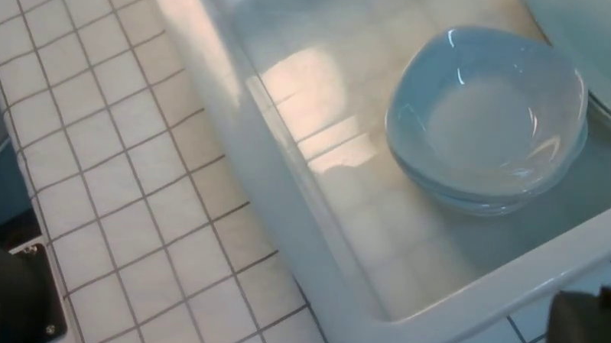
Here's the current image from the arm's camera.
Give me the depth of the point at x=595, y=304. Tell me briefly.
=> 0.101 m.
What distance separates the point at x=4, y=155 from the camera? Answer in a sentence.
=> The point at x=4, y=155 sits about 0.803 m away.
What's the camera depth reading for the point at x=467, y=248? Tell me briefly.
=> Around 0.489 m.
